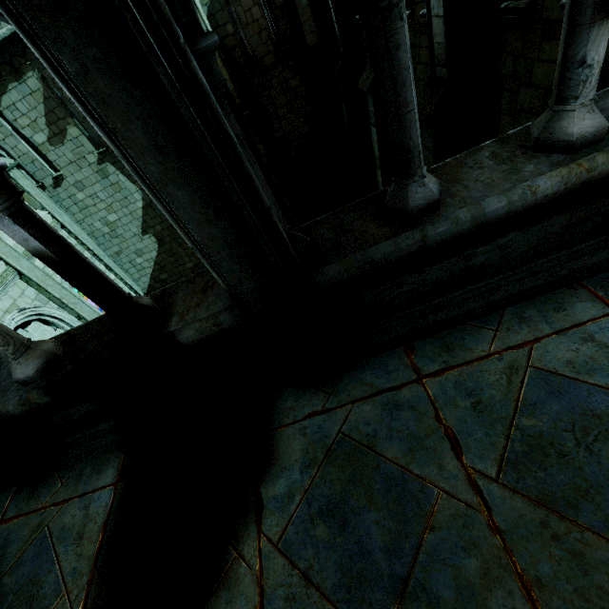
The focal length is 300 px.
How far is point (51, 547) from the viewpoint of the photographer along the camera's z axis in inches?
98.5

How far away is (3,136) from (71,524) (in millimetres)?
13889

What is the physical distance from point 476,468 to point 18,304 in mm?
12873

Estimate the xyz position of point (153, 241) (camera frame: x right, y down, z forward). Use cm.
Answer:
(-674, -283, 1361)

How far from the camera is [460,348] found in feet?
7.54

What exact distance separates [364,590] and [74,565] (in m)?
2.24

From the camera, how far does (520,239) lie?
7.22ft

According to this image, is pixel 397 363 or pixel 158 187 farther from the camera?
pixel 397 363

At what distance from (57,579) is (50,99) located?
1342 centimetres

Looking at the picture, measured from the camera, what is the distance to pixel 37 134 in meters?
10.6

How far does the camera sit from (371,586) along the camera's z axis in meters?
1.62

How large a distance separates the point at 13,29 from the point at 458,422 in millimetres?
14365

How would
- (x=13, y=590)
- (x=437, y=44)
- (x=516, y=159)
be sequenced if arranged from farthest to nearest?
(x=437, y=44)
(x=13, y=590)
(x=516, y=159)

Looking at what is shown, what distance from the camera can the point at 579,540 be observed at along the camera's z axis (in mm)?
1452

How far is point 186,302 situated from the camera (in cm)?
236

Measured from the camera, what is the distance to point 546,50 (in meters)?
3.40

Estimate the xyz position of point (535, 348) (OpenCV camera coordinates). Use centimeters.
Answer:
(159, 30, 210)

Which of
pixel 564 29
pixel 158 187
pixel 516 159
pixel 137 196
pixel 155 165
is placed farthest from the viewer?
pixel 137 196

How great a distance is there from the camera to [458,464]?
1828 millimetres

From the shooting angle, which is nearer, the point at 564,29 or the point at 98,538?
the point at 564,29

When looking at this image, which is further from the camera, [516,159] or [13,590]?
[13,590]

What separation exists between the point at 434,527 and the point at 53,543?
3009 millimetres

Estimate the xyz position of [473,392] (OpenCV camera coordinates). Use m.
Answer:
(1.14, 0.60, 2.06)
